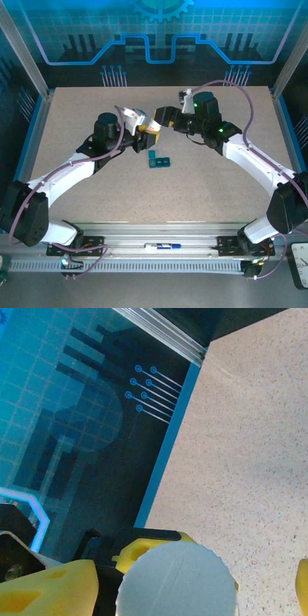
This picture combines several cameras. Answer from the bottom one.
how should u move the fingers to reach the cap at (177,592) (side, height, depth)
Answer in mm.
left by 6 millimeters, down by 5 millimeters, back by 3 millimeters

